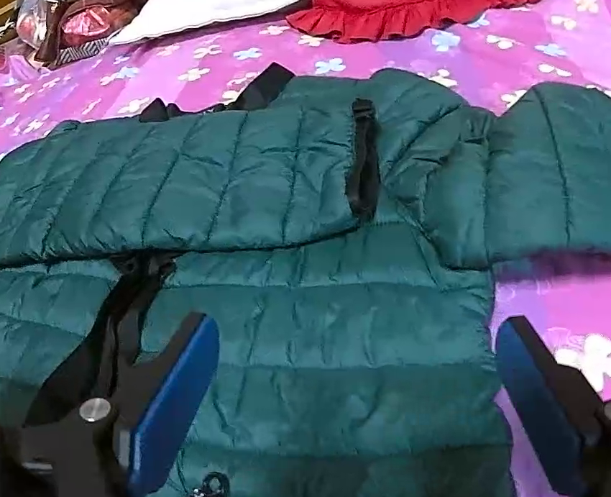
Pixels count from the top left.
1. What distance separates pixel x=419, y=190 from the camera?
26 centimeters, roughly.
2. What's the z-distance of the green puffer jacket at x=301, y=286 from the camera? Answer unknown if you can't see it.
Roughly 25 centimeters.
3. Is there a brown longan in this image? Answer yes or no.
No
